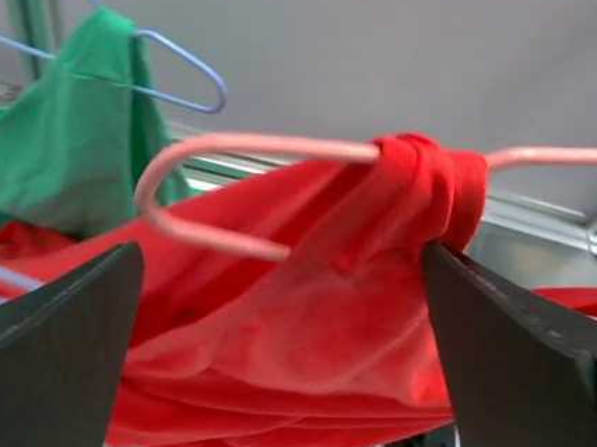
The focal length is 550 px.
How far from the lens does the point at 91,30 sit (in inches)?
11.29

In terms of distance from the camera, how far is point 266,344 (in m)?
0.205

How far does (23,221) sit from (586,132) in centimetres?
62.9

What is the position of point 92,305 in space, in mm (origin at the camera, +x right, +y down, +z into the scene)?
(-43, 17, 114)

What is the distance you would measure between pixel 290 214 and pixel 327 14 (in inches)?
18.56

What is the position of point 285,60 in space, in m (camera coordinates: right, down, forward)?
(-0.015, -0.191, 0.632)

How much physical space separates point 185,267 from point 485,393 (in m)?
0.131

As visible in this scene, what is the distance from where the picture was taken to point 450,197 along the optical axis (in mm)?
134

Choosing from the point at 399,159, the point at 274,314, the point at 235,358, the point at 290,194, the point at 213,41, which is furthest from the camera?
the point at 213,41

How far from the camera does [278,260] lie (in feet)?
0.547

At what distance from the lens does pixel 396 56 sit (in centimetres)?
60.8

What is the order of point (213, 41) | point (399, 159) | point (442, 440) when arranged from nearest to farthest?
point (399, 159), point (442, 440), point (213, 41)

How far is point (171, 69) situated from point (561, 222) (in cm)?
57.1

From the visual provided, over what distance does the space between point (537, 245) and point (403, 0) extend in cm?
39.0

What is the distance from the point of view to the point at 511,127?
677mm

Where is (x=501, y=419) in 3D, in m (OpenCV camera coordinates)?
(0.036, 0.035, 0.100)

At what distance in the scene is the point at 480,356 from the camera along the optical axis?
0.110 m

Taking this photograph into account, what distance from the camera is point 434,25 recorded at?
568 mm

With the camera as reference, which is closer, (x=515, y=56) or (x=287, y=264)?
(x=287, y=264)

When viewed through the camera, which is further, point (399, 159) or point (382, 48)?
point (382, 48)

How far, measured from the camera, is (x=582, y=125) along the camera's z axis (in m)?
0.653

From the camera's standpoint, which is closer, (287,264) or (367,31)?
(287,264)

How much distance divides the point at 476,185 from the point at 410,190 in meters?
0.018
